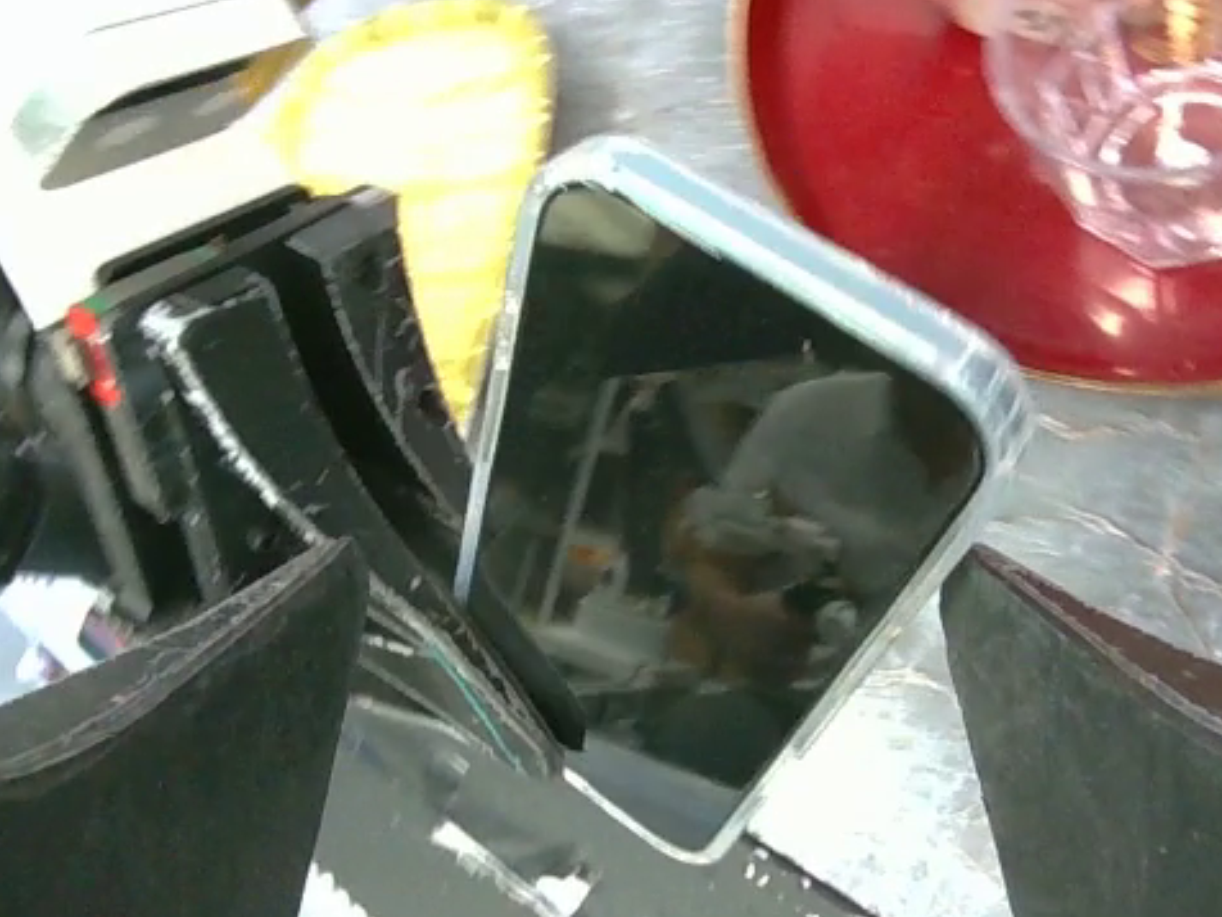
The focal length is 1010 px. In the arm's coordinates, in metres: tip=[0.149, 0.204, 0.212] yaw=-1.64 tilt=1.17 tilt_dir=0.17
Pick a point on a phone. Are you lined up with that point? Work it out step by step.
Phone: at (748, 445)
Spot straight below the gripper: (701, 572)
Gap right in the picture ≈ 0.018 m
Gap up in the picture ≈ 0.015 m
Picture right, in the arm's axes = (cos(yaw), sin(yaw)) = (cos(-1.64), sin(-1.64)) = (-0.069, -0.998)
Picture up, in the arm's axes = (-sin(yaw), cos(yaw)) = (0.998, -0.069)
Move = gap right · picture right + gap up · picture up = 0.018 · (-0.069, -0.998) + 0.015 · (0.998, -0.069) = (0.014, -0.019) m
Goal = tip + move = (0.149, 0.204) + (0.014, -0.019) = (0.163, 0.185) m
Length of the move = √(0.014² + (-0.019)²) = 0.024 m
Lined up (within 0.02 m)? 0.024 ≥ 0.02, so no
